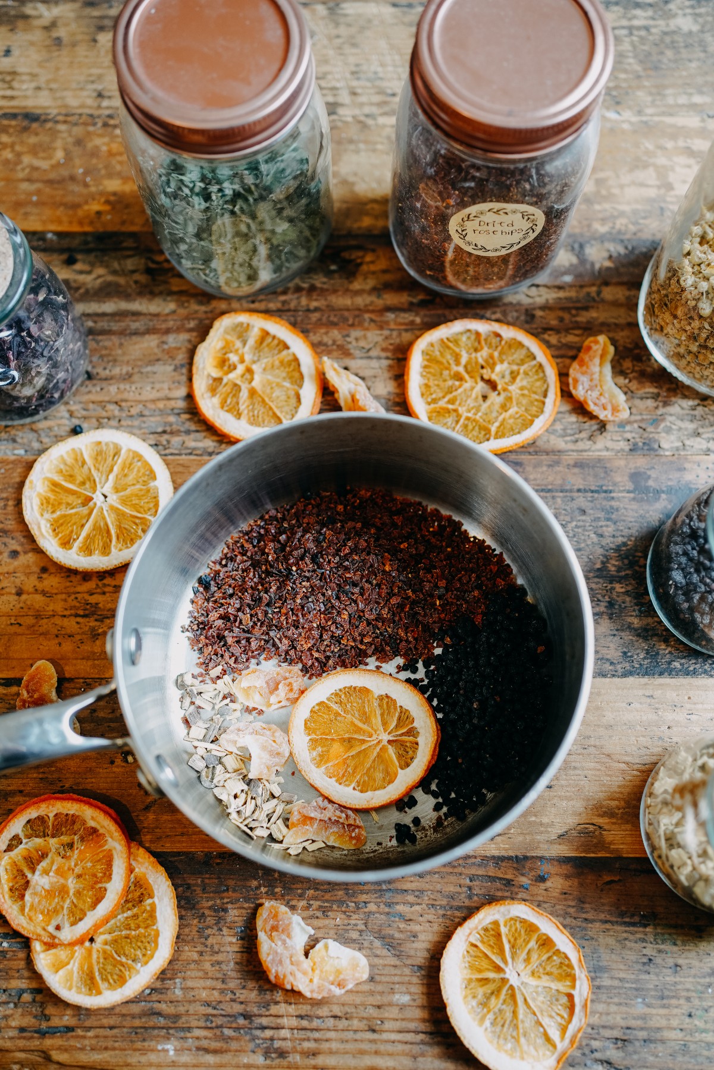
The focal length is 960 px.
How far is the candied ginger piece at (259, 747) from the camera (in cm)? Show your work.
Edges: (230, 726), (273, 775)
True size ≈ 2.8 cm
Size in the image = √((273 - 230)² + (775 - 726)²) = 65 px
Depth = focal length · true size / size in the image = 960 · 2.8 / 65 = 41.4 cm
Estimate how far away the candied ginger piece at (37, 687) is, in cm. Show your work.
Edges: (37, 660), (37, 706)
True size ≈ 2.0 cm
Size in the image = 706 - 660 = 46 px
Depth = focal length · true size / size in the image = 960 · 2.0 / 46 = 41.7 cm
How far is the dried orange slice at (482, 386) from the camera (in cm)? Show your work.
Edges: (405, 386), (559, 386)
True size ≈ 7.1 cm
Size in the image = 559 - 405 = 154 px
Depth = focal length · true size / size in the image = 960 · 7.1 / 154 = 44.3 cm
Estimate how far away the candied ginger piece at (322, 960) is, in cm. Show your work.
Edges: (257, 909), (367, 978)
True size ≈ 5.2 cm
Size in the image = √((367 - 257)² + (978 - 909)²) = 130 px
Depth = focal length · true size / size in the image = 960 · 5.2 / 130 = 38.4 cm
